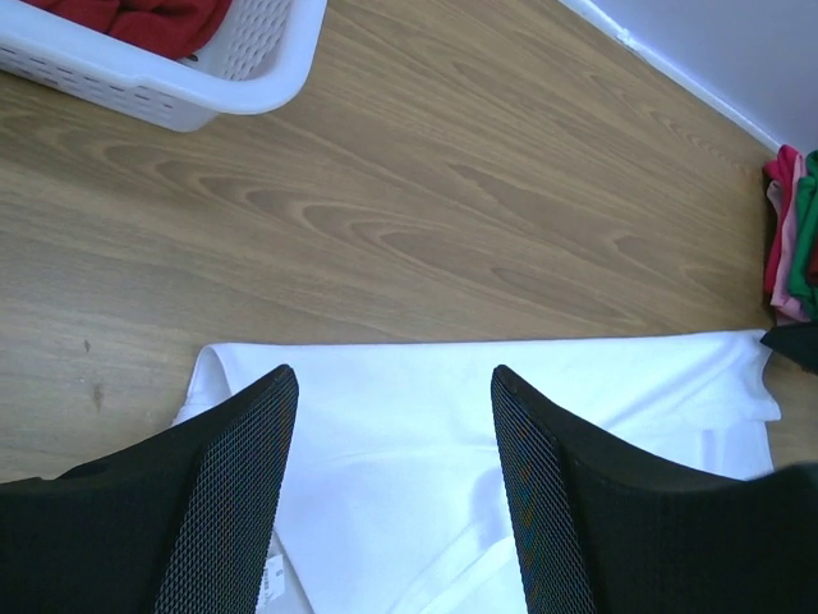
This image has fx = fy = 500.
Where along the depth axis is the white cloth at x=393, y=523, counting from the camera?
About 31.3 cm.
